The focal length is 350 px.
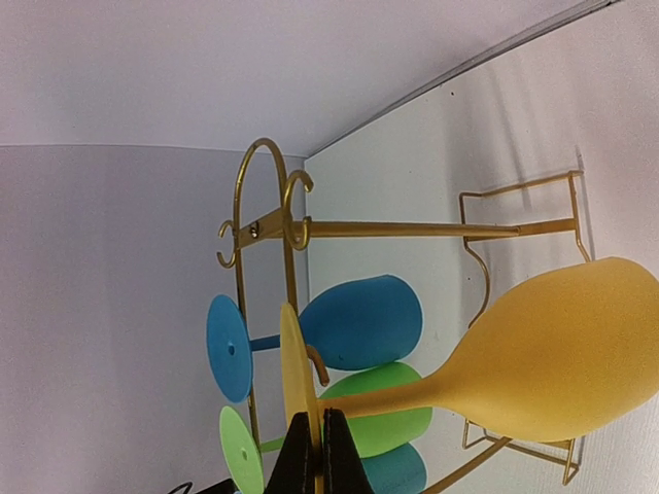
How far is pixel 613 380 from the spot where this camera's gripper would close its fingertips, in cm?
11.2

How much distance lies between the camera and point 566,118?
315 millimetres

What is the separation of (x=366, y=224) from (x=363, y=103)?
445mm

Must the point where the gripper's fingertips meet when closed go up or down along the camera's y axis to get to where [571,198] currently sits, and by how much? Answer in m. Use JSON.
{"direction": "up", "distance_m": 0.106}

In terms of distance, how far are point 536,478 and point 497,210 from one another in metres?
0.357

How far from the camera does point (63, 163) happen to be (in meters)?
0.620

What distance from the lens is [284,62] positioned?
17.96 inches

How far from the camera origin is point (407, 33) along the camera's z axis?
1.276 feet

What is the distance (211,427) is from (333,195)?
614 millimetres

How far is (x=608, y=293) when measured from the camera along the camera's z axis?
0.364 ft

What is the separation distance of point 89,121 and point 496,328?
720 millimetres

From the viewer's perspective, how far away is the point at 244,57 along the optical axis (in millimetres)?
435

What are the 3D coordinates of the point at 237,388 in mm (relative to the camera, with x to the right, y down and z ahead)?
(-57, 94, 219)

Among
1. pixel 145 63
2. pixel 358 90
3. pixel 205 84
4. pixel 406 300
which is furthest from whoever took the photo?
pixel 358 90

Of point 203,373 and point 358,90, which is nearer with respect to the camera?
point 358,90

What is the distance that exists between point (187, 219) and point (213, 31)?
1.541ft

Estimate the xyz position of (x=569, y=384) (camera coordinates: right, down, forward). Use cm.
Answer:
(9.2, 5.1, 10.3)

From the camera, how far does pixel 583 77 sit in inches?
11.29

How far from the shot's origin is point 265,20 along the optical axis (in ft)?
1.173

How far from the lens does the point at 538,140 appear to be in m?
0.353

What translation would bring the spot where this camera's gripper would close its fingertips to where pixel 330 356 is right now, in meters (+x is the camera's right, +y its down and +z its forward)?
(0.007, 0.031, 0.168)

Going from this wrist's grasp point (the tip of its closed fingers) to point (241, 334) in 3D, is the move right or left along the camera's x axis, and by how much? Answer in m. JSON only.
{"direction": "left", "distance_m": 0.050}

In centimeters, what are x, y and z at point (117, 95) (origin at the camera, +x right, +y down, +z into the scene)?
(-33.7, -25.2, 48.1)

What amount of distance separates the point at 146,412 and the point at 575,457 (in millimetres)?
798

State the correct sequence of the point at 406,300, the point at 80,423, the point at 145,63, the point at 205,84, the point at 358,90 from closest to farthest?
the point at 406,300 → the point at 145,63 → the point at 205,84 → the point at 358,90 → the point at 80,423

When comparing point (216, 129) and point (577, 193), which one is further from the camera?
point (216, 129)

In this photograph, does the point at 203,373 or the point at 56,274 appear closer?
the point at 56,274
